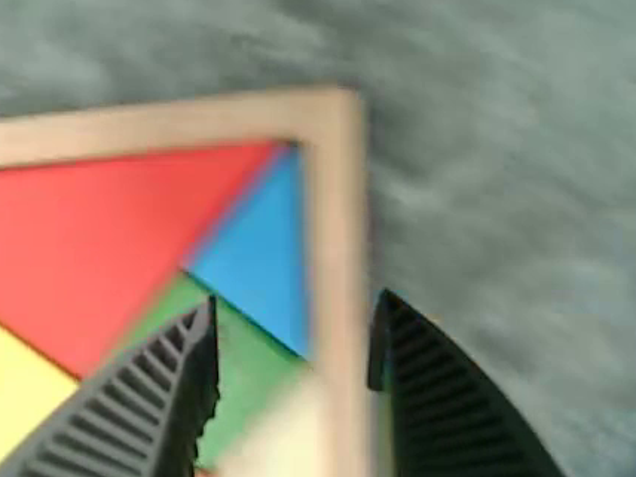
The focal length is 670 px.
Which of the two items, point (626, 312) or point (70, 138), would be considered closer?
point (70, 138)

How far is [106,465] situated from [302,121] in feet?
0.257

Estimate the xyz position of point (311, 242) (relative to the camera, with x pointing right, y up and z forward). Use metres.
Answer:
(-0.001, -0.001, 0.145)

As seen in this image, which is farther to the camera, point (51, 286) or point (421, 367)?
point (51, 286)

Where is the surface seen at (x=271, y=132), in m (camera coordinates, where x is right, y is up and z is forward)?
(-0.010, 0.022, 0.138)

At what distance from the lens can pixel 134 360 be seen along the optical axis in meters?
0.105

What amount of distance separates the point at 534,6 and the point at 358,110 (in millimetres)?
42

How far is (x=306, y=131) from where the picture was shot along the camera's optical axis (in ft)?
0.452

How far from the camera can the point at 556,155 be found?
0.150m

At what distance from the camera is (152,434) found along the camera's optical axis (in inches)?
3.55

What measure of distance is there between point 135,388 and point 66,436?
1.4cm

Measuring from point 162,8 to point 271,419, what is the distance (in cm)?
9.7

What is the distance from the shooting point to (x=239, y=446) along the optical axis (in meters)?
0.162

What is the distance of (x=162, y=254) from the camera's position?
143 mm

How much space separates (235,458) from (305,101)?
0.087m

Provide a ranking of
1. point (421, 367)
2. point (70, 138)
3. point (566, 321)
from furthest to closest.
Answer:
1. point (566, 321)
2. point (70, 138)
3. point (421, 367)

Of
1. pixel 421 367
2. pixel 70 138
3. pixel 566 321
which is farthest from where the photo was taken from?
pixel 566 321

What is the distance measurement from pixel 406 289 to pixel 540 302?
0.101 ft

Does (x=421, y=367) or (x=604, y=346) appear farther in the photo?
(x=604, y=346)

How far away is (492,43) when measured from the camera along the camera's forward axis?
14.4cm

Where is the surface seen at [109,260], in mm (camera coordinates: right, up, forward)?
(-45, -5, 143)

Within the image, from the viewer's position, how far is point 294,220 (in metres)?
0.143

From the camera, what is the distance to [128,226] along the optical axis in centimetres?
14.1
